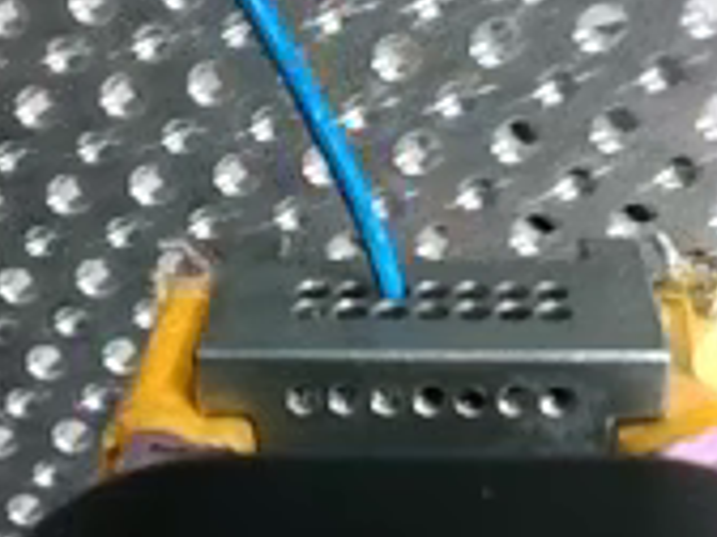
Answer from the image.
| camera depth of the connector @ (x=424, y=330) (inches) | 4.6 |
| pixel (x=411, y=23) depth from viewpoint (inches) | 9.6 |
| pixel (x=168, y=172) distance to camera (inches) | 10.7 |
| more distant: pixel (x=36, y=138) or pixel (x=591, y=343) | pixel (x=36, y=138) |
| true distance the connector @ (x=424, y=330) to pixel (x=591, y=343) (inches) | 0.6 |
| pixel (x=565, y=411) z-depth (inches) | 4.6 |
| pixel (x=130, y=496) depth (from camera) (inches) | 3.4 |
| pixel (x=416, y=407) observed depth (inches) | 4.6 |
